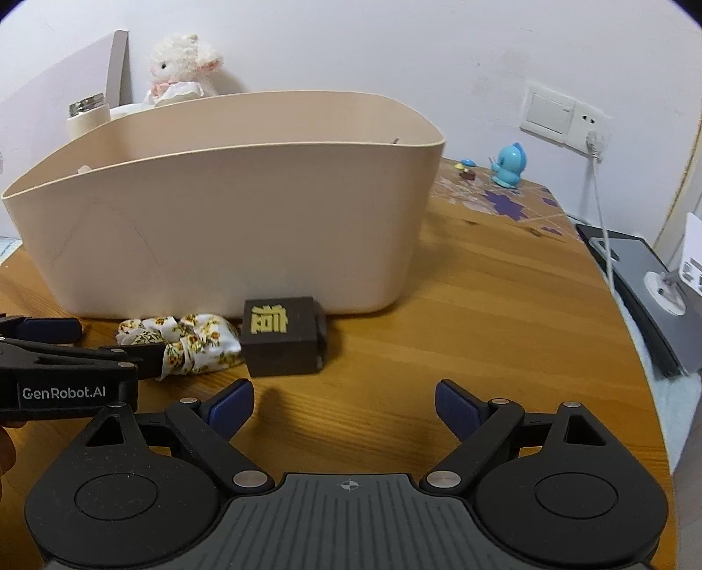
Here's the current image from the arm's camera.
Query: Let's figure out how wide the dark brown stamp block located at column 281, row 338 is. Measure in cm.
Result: roughly 4.5 centimeters
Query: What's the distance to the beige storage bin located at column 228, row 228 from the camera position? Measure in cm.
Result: roughly 14.7 centimeters
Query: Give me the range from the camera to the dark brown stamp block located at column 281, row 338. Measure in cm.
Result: roughly 16.3 centimeters
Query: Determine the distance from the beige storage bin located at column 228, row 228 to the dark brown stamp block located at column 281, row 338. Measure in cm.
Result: roughly 6.0 centimeters
